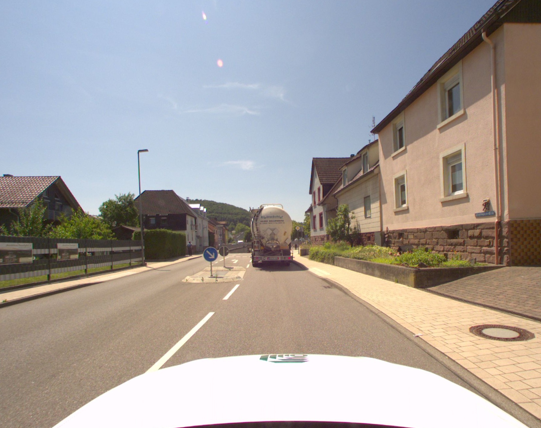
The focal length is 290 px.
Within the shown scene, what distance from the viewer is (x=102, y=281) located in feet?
40.0

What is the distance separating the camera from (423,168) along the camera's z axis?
12.7m

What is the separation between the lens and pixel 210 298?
312 inches

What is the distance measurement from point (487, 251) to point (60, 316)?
11.8 m

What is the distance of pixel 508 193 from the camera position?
27.7 ft

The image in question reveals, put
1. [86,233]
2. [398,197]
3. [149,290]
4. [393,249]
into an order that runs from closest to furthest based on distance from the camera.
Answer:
[149,290] → [393,249] → [398,197] → [86,233]

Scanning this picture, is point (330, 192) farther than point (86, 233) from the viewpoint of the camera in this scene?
Yes

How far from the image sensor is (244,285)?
34.6 ft

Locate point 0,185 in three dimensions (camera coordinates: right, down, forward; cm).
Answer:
(-2728, -267, 3103)

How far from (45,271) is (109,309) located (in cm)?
667

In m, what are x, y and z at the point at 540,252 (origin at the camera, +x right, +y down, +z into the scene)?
(7.88, 1.12, 8.21)

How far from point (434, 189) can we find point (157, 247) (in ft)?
73.8

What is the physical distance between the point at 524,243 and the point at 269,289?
7706 mm

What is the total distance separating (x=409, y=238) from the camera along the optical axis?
44.9ft

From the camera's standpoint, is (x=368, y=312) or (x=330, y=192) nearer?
(x=368, y=312)

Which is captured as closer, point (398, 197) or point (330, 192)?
point (398, 197)

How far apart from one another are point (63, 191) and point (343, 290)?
119 feet

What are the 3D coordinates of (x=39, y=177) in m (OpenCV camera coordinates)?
(-24.65, -3.69, 32.67)

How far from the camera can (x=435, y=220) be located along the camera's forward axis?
464 inches

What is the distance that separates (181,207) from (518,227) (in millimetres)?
48382

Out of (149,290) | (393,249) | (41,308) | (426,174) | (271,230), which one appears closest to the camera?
(41,308)

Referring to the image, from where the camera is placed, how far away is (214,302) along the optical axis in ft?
24.3

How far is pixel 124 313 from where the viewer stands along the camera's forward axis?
20.9ft
